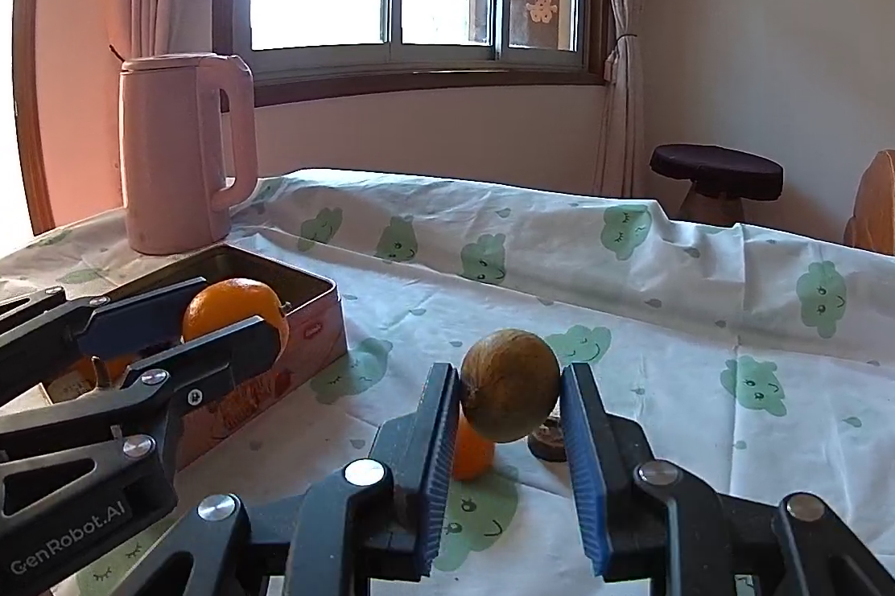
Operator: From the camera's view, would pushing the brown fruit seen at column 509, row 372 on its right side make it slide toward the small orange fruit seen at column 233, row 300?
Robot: Yes.
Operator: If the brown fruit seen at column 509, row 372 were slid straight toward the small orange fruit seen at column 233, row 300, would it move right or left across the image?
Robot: Left.
